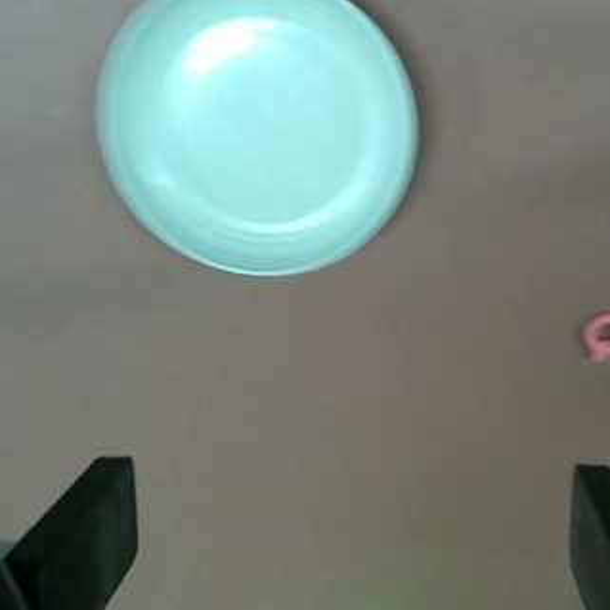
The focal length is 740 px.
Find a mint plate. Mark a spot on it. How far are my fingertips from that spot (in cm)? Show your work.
Where the fingertips would meet: pixel (355, 500), depth ≈ 16.4 cm
Mint plate: pixel (255, 123), depth ≈ 49.3 cm
Ahead = object depth - fingertip depth = 49.3 - 16.4 = 32.9 cm
Right of the fingertips ≈ -8.7 cm
Down from the fingertips ≈ -12.7 cm
Total distance = √(ahead² + right² + down²) = √(32.9² + (-8.7)² + (-12.7)²) = 36.3 cm
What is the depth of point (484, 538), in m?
0.599
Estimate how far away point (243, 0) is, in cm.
46.6
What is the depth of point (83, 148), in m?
0.502
